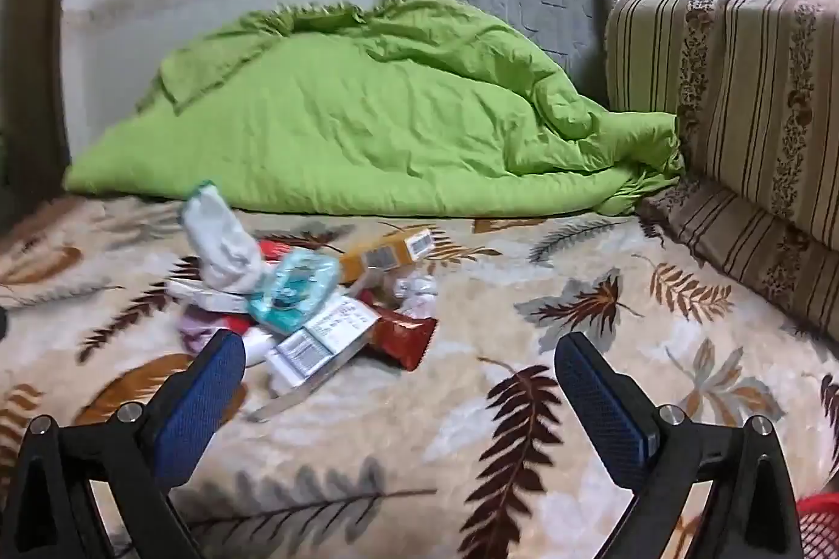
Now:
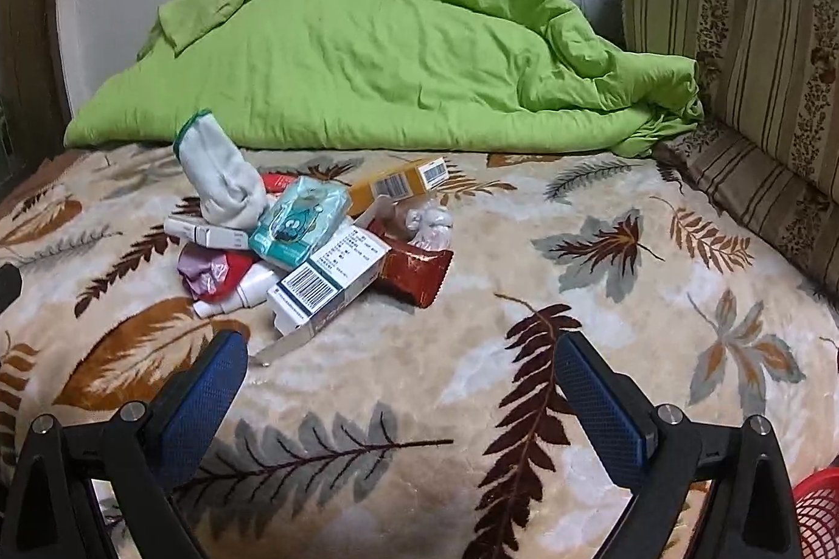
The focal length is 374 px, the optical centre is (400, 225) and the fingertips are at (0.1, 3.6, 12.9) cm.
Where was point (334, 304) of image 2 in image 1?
[327, 368]
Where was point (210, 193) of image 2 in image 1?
[212, 260]
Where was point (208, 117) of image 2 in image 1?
[210, 188]
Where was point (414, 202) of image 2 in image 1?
[401, 271]
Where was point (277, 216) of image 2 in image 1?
[274, 284]
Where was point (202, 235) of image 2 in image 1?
[204, 300]
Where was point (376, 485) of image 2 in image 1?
[365, 529]
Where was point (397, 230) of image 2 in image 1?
[386, 298]
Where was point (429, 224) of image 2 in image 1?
[416, 293]
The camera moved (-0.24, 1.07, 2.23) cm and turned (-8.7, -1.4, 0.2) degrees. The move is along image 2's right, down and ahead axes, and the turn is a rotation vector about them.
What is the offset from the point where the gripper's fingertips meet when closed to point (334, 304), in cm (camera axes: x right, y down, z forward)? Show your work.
Same point in image 1: (327, 368)
Lens distortion: small
With the camera's turn undone = (327, 368) rotated by (8.7, 1.4, -0.2) degrees = (340, 306)
Shift in x = 340 - 334 = 6 px, too small to triangulate
Estimated depth ≈ 22.9 cm
Right of the camera ≈ -4.2 cm
Down from the camera ≈ 5.0 cm
Offset = (right, down, depth) - fingertips = (-4.2, 5.0, 22.9) - (0.1, 3.6, 12.9) = (-4.3, 1.4, 10.0) cm
Between the fingers? no
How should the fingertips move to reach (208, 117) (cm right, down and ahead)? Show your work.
Same point in image 1: (210, 188)
Lens distortion: too large to triangulate
Estimated depth ≈ 24.3 cm
Right of the camera ≈ -14.2 cm
Down from the camera ≈ -8.0 cm
Offset = (right, down, depth) - fingertips = (-14.2, -8.0, 24.3) - (0.1, 3.6, 12.9) = (-14.3, -11.6, 11.4) cm
Between the fingers? no
